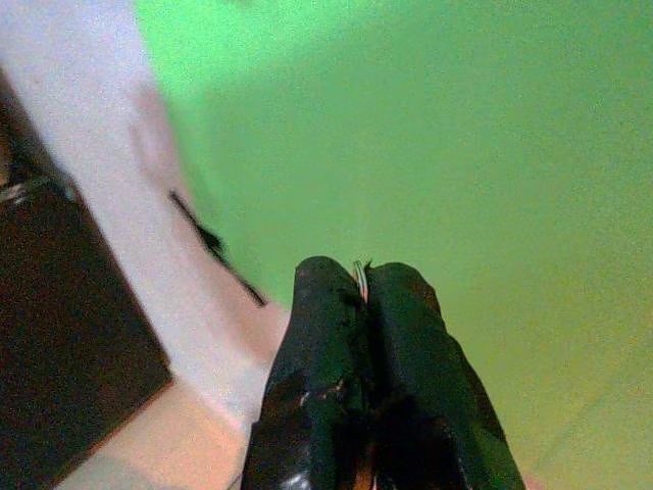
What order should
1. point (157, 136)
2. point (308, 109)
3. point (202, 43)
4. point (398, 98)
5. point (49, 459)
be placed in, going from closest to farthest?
point (398, 98) < point (308, 109) < point (202, 43) < point (157, 136) < point (49, 459)

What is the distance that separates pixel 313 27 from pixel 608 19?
9.0cm

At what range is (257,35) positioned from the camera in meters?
0.166

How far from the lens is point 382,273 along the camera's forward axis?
9.0 cm

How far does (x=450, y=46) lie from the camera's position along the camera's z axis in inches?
4.42

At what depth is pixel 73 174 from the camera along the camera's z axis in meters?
0.543

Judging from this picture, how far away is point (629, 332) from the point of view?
4.51 inches

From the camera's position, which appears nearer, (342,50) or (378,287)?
(378,287)

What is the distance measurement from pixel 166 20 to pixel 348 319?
0.661ft

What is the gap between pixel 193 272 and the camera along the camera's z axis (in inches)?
15.41

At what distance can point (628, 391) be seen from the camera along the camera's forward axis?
124mm

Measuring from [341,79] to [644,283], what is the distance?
110 millimetres

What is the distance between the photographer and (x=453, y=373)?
6.3 cm

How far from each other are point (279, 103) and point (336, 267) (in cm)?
11.1

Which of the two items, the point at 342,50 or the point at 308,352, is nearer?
the point at 308,352

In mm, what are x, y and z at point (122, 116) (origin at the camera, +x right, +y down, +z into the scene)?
(-156, -95, 318)

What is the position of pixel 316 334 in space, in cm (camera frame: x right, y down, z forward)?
(-0.1, 1.5, 6.7)
